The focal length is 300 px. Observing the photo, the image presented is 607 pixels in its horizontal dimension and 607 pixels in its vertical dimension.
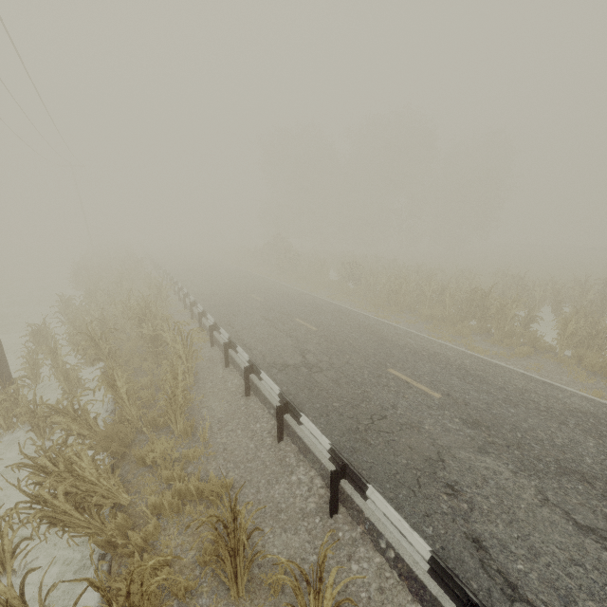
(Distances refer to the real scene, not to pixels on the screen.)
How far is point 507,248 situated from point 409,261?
28244 mm

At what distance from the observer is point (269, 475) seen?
225 inches

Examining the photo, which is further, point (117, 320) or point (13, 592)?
point (117, 320)

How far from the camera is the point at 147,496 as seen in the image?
195 inches

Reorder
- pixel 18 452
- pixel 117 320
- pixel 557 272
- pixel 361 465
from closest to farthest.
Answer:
1. pixel 361 465
2. pixel 18 452
3. pixel 117 320
4. pixel 557 272

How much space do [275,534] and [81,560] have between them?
3.18 meters

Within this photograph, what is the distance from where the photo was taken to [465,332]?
12.5m

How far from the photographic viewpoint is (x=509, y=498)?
4926mm

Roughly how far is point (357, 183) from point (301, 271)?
23.5m

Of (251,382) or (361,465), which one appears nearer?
(361,465)

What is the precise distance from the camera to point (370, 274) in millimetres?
19922

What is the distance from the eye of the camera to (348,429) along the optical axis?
21.9 ft

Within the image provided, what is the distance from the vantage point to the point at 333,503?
4.83 meters

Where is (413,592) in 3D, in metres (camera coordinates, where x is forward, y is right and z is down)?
(3.86, 1.39, 3.67)

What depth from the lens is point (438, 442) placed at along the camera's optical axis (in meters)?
6.18

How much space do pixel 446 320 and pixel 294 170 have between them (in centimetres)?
3326

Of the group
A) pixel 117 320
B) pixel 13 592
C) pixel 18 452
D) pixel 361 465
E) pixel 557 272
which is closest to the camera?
pixel 13 592

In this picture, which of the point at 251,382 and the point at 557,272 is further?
the point at 557,272

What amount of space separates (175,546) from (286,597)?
1.78 meters
